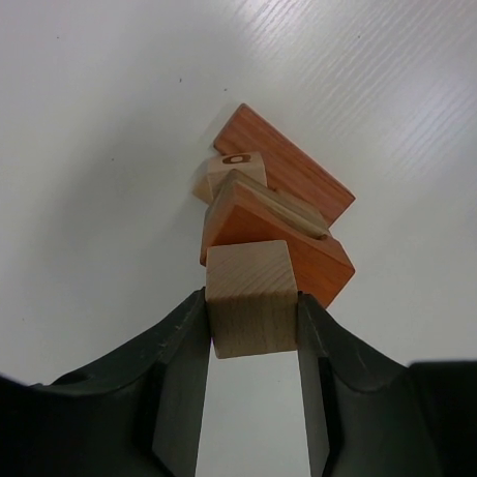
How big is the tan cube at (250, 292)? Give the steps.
True span ≈ 4.1 cm
Opposite edges: (246, 243), (257, 354)
Span in pixels = √((257 − 246)² + (354 − 243)²) = 112 px
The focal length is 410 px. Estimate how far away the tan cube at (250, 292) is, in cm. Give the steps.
Distance = focal length × true span ÷ span in pixels = 410 × 4.1 ÷ 112 = 15.0 cm
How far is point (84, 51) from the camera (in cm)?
21.5
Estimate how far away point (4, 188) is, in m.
0.244
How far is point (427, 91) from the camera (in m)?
0.241
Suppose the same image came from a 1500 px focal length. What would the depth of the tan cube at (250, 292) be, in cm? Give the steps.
Distance = focal length × true span ÷ span in pixels = 1500 × 4.1 ÷ 112 = 54.9 cm
